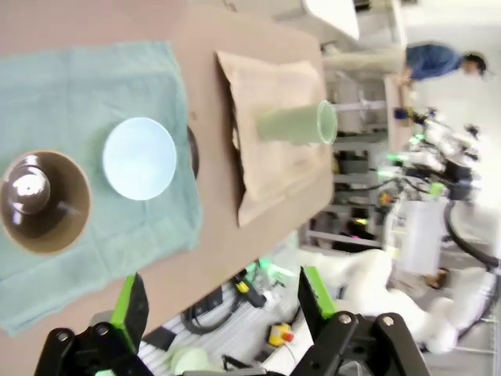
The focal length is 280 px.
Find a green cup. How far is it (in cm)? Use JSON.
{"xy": [311, 123], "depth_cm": 53.0}
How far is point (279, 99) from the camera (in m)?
0.693
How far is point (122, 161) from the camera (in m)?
0.351
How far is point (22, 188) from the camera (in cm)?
28.2
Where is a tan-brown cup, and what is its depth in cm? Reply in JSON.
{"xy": [45, 199], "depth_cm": 31.1}
